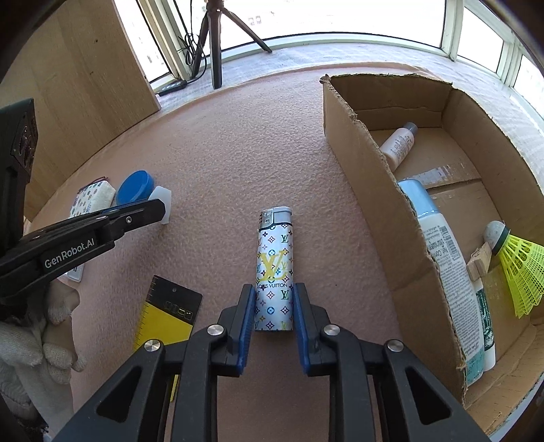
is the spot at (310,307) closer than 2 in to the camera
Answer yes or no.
No.
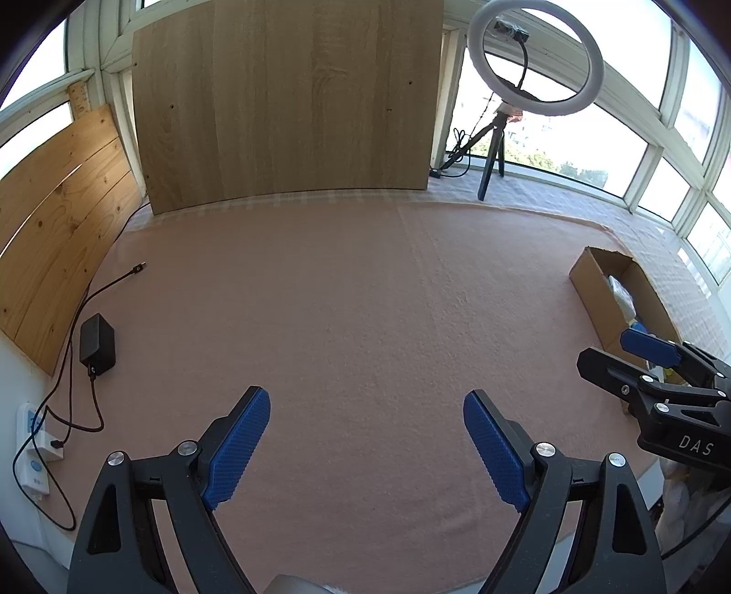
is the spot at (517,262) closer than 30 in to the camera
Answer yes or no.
Yes.
